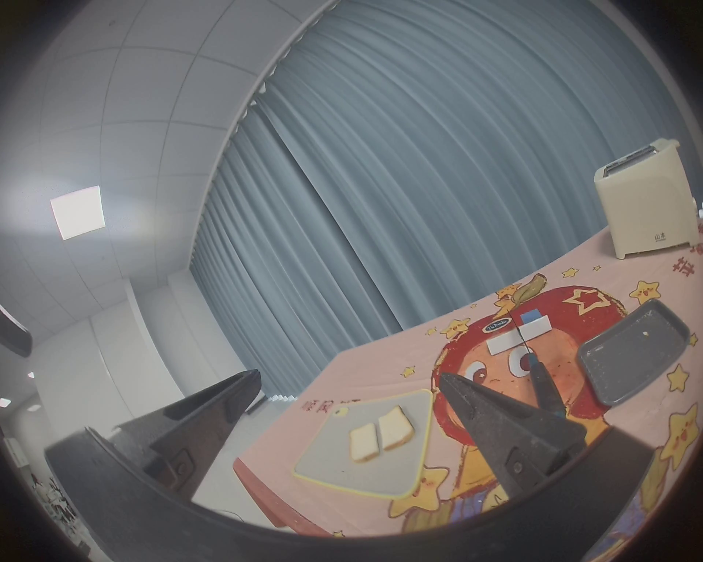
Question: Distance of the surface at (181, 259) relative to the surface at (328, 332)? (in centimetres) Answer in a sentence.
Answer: Taking depth into account, the surface at (328, 332) and the surface at (181, 259) are 294 cm apart.

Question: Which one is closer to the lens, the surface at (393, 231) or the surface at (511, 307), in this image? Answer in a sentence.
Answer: Of the surface at (393, 231) and the surface at (511, 307), the camera is closer to the surface at (511, 307).

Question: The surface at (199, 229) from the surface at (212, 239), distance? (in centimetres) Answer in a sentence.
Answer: The direct distance between the surface at (199, 229) and the surface at (212, 239) works out to 49 cm.

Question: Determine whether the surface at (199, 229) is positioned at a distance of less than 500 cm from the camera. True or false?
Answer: true

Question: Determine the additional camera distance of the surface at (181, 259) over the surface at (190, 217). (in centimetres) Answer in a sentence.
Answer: Relative to the surface at (190, 217), the surface at (181, 259) is further back by 51 cm.

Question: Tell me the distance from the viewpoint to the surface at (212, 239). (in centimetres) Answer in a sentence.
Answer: The surface at (212, 239) lies at roughly 210 cm from the camera.

